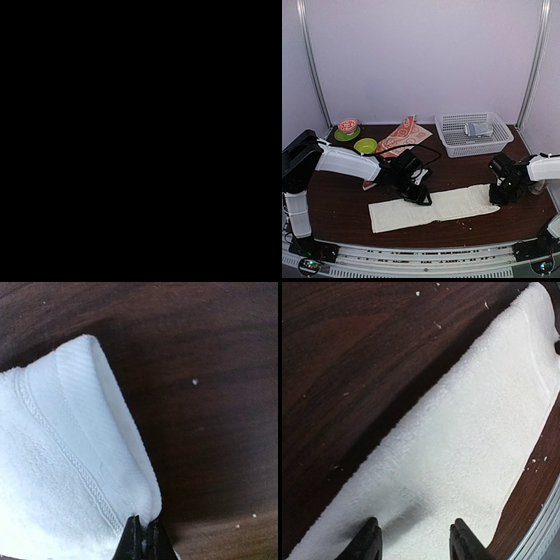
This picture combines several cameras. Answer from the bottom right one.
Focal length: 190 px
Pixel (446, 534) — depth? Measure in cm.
Around 12.0 cm.
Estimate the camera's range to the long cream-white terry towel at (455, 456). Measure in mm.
Roughly 119 mm.
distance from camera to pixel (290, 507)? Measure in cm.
The depth is 7.5 cm.
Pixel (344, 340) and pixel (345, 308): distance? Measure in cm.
1.9 cm or so.
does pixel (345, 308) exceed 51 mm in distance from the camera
Yes
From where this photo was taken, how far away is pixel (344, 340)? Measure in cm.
It's about 8.6 cm away.
